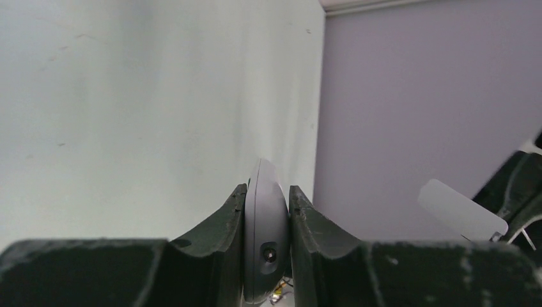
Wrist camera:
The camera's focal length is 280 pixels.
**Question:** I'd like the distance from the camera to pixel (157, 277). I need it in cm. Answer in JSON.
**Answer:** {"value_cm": 3.7}

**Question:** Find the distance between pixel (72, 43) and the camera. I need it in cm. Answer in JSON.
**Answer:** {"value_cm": 24.4}

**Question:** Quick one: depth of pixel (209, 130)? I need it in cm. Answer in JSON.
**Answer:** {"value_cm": 42.2}

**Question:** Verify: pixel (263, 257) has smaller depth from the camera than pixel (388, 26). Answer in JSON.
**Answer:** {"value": true}

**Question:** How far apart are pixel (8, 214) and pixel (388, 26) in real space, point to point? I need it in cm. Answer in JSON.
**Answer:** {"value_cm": 100.2}

